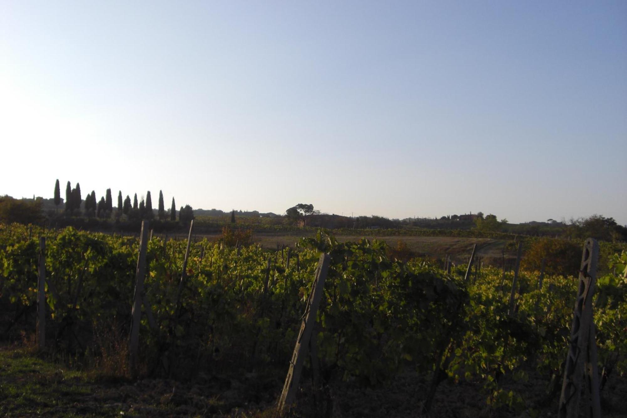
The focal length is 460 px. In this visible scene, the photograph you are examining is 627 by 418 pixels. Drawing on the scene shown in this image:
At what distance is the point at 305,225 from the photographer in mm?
69562

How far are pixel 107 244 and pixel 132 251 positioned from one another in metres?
1.57

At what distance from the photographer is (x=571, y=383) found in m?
3.66

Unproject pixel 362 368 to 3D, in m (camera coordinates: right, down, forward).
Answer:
(0.51, 1.66, 4.77)

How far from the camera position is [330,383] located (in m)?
5.39

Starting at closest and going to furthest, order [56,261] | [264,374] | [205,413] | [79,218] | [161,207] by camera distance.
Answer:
[205,413]
[264,374]
[56,261]
[79,218]
[161,207]

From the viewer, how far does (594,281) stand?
3594 mm

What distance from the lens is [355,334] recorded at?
484cm

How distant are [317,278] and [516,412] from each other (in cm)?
305

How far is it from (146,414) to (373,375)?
2.27 meters

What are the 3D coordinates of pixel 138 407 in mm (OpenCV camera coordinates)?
(-1709, 1937, 4473)

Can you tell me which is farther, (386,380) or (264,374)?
(264,374)

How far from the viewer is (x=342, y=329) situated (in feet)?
15.8

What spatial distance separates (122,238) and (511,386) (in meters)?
14.8

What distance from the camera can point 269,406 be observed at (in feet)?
15.7

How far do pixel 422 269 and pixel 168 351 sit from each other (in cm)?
331

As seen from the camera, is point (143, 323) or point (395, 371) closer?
point (395, 371)

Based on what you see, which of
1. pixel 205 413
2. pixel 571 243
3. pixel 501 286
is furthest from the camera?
pixel 571 243

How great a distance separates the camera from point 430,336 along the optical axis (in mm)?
4773

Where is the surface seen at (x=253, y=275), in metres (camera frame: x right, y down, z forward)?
(-1.00, 1.10, 7.57)

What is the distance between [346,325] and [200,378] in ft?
6.92

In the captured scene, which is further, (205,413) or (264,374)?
(264,374)

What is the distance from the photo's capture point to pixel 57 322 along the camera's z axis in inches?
292
